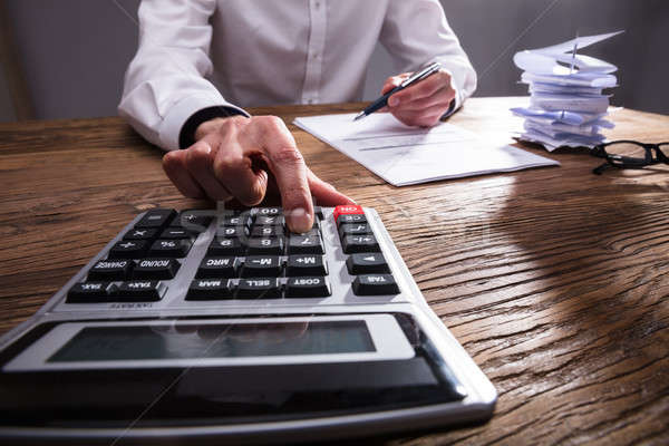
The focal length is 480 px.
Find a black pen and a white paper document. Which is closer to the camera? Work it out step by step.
Black pen: at (399, 87), depth ≈ 57.1 cm
White paper document: at (417, 148), depth ≈ 50.2 cm
Depths: 50.2 < 57.1
Closer: white paper document
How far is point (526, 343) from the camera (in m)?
0.23
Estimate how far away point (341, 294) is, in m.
0.25
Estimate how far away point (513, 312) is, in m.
0.25
